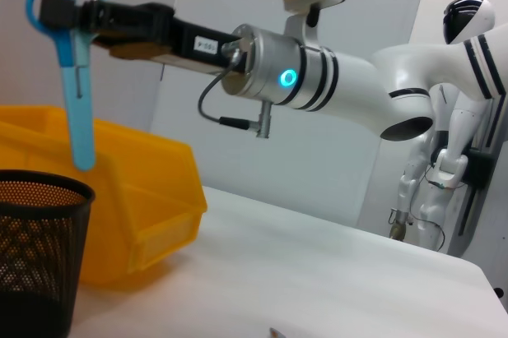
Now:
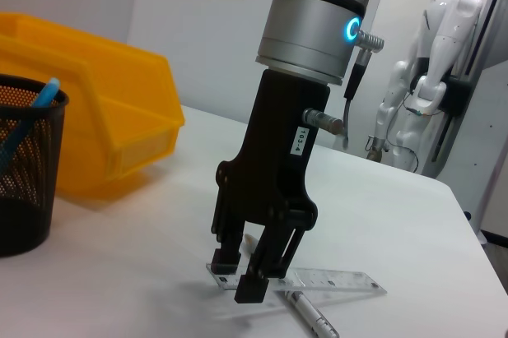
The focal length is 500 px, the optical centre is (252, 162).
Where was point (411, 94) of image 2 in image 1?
[432, 166]
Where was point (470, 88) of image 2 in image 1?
[492, 160]
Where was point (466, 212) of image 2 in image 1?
[497, 289]
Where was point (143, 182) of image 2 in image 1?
[165, 271]
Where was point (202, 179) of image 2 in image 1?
[225, 266]
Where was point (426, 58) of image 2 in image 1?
[445, 131]
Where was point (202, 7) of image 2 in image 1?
[223, 92]
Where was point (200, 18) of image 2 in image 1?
[221, 102]
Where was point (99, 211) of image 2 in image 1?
[120, 305]
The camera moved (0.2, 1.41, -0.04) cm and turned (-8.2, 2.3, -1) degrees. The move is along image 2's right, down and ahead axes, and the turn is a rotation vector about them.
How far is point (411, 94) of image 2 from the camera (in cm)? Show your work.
Same point in image 1: (432, 166)
Lens distortion: small
Without the rotation = (432, 166) rotated by (8.2, -2.3, 1) degrees = (412, 97)
Shift in y = 97 − 94 = 3 px, too small to triangulate
Estimated depth ≈ 190.3 cm
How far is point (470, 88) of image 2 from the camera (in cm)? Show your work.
Same point in image 1: (492, 160)
Lens distortion: small
Without the rotation = (492, 160) rotated by (8.2, -2.3, 1) degrees = (471, 93)
Shift in y = 93 − 88 = 5 px, too small to triangulate
Estimated depth ≈ 186.7 cm
